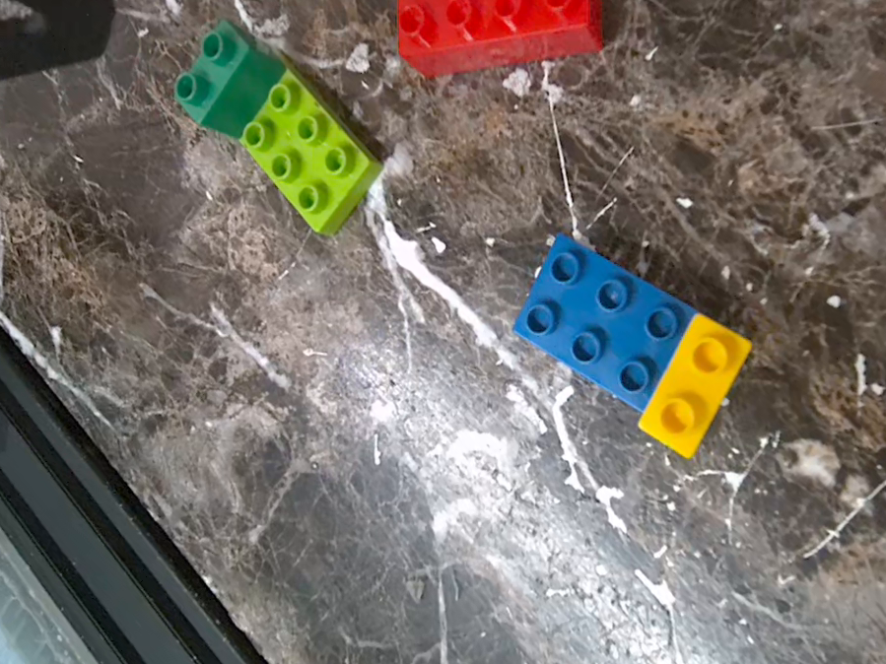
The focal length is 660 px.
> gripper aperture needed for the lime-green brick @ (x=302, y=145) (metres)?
0.030 m
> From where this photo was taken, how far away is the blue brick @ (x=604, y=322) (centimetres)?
19.5 cm
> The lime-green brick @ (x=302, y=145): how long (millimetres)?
50 mm
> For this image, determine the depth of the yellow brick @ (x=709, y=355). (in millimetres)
166 mm
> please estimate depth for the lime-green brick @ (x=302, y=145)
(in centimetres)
23.4 cm
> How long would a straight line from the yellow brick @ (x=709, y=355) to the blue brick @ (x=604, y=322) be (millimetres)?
38 mm
